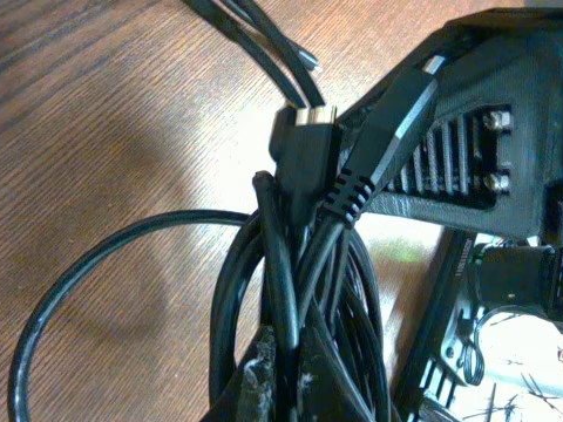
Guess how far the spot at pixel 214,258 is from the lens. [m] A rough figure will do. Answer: 0.23 meters
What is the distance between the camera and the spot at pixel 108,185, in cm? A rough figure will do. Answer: 20 centimeters
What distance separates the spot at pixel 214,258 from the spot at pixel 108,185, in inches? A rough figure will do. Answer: 3 inches
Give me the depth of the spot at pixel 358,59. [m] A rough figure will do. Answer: 0.32 meters
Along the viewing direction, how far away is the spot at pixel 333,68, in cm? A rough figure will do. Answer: 30 centimeters
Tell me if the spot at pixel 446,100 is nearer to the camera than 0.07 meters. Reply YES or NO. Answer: NO
